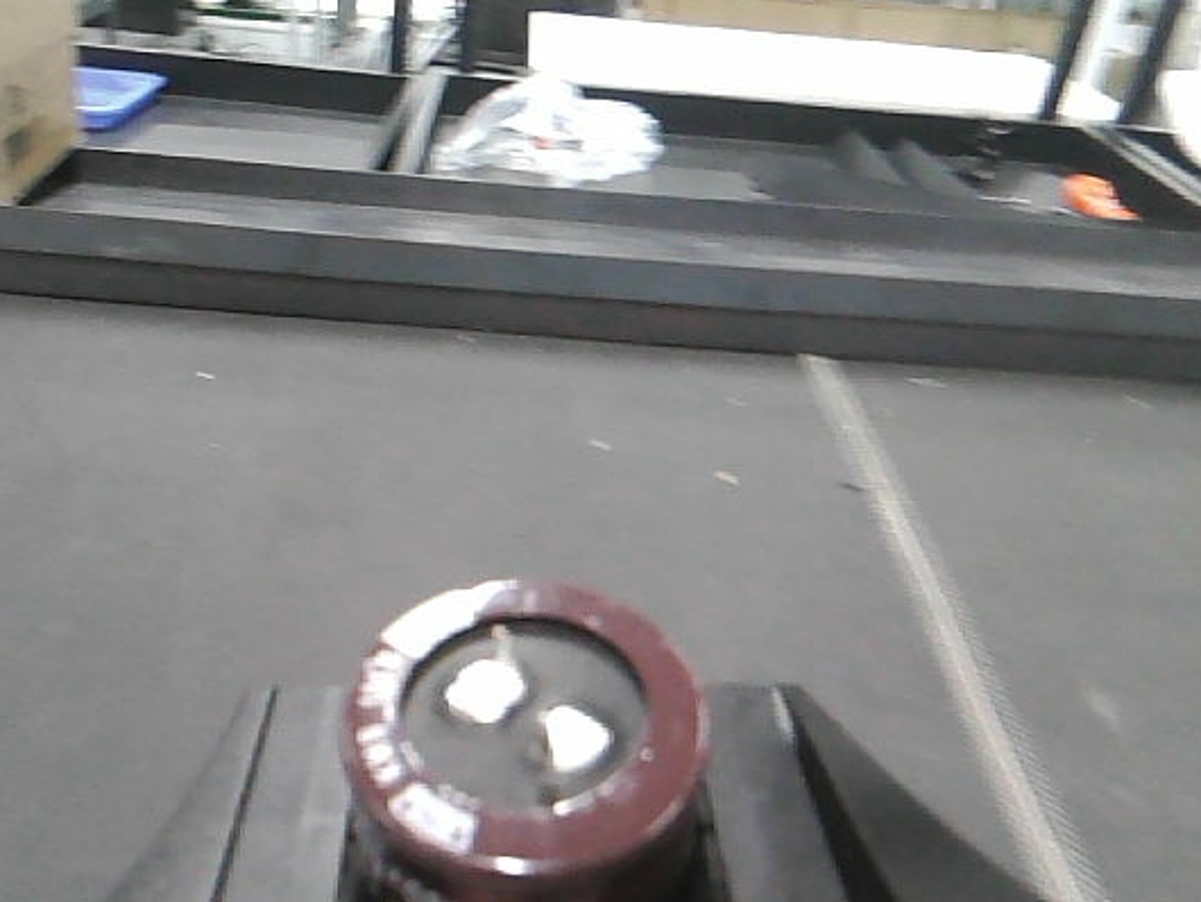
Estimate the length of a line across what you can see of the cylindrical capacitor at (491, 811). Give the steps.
Physical size ≈ 2.8 cm
Edge pixels: (359, 811), (694, 811)
Size in the image = 694 - 359 = 335 px
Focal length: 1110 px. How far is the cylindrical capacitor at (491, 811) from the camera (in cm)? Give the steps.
Depth = focal length · physical size / size in the image = 1110 · 2.8 / 335 = 9.3 cm
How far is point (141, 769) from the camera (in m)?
0.532
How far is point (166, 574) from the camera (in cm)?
65.2
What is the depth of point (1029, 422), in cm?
87.7
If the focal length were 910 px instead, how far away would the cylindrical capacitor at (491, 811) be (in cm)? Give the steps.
Depth = focal length · physical size / size in the image = 910 · 2.8 / 335 = 7.6 cm
